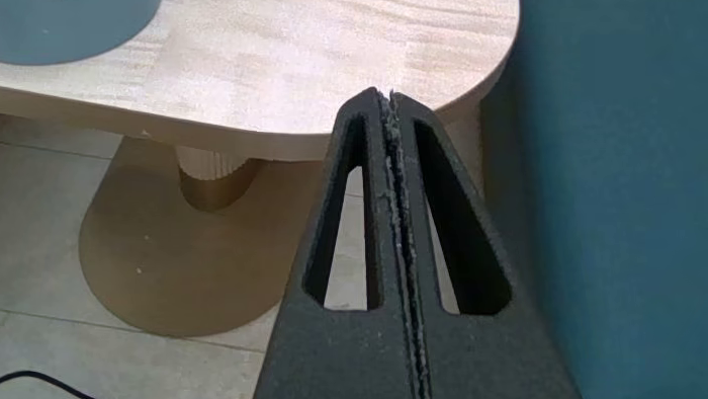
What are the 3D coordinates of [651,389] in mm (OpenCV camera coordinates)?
(251, 160, 578)

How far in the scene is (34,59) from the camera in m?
0.309

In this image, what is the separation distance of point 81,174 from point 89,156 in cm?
4.3

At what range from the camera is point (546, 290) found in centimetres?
66.0

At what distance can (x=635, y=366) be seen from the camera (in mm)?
586

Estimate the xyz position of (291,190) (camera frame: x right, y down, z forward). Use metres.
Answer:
(-0.113, -0.017, 1.160)

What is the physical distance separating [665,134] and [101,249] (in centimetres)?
83.4

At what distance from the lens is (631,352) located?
1.945 ft

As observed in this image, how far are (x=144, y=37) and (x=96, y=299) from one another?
2.454 feet

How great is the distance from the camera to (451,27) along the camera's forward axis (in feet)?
1.252

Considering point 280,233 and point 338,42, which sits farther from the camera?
point 280,233

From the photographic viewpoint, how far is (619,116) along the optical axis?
0.779 metres

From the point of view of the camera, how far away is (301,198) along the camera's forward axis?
1162 mm

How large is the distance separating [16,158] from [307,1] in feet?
3.119

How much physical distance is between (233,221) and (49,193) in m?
0.321

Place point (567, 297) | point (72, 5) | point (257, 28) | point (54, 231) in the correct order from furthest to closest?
1. point (54, 231)
2. point (567, 297)
3. point (257, 28)
4. point (72, 5)

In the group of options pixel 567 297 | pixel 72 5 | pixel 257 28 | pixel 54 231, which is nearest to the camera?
pixel 72 5

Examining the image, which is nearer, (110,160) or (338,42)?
(338,42)

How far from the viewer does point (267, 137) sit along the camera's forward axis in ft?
1.032

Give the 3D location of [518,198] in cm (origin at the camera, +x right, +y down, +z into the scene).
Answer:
(19.0, -0.2, 77.5)

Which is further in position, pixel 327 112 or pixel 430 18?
pixel 430 18

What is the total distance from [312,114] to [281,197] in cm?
83.4

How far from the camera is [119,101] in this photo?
1.016ft
